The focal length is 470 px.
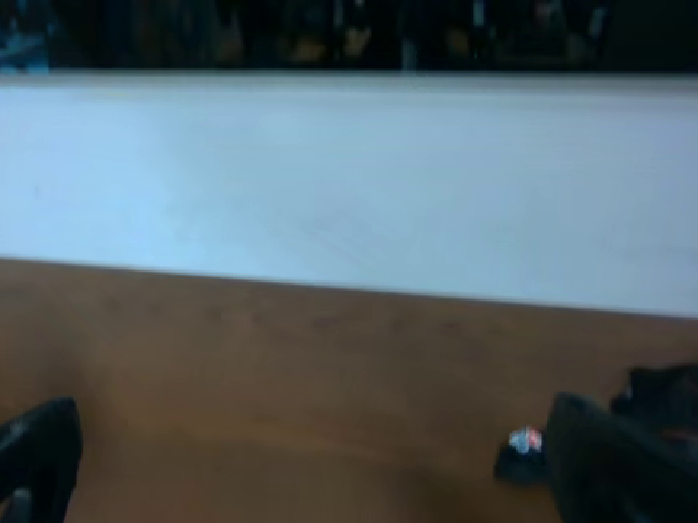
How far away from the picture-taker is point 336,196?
806mm

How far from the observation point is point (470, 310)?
0.853 m

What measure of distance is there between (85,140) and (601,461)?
0.914m

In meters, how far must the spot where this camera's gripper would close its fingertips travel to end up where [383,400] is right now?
0.619

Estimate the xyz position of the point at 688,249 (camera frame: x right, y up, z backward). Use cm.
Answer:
(53.5, 2.0, -78.7)

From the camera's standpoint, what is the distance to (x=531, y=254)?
0.824 meters

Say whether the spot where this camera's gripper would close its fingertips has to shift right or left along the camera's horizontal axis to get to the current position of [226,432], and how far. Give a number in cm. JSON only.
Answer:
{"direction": "left", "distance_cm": 16.1}

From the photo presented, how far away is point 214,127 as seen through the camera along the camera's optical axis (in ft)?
2.489

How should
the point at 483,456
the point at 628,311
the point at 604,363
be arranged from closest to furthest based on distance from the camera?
1. the point at 483,456
2. the point at 604,363
3. the point at 628,311

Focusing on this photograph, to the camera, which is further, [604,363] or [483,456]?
[604,363]

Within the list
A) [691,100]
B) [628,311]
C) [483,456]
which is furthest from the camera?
[628,311]

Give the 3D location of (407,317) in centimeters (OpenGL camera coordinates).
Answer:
(10.1, -9.8, -83.6)

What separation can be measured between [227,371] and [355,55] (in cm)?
52.2

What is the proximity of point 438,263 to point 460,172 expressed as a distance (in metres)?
0.174

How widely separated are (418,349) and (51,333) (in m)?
0.631

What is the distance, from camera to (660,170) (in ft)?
2.376

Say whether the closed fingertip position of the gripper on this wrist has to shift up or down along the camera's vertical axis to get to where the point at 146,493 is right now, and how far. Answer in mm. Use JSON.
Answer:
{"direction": "down", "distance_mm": 252}

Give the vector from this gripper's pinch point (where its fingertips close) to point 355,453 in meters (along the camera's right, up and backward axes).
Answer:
(0.016, -0.216, -0.522)

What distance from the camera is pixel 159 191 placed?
837mm

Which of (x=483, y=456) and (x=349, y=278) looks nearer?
(x=483, y=456)

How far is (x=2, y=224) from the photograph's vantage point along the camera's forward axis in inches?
36.37

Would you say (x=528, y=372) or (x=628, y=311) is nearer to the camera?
(x=528, y=372)

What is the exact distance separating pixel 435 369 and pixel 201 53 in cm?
61.9

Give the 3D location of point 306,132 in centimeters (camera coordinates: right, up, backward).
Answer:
(-6.9, 20.5, -75.0)

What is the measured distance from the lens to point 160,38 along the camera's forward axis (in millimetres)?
724

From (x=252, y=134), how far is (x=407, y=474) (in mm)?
551

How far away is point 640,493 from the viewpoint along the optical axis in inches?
2.82
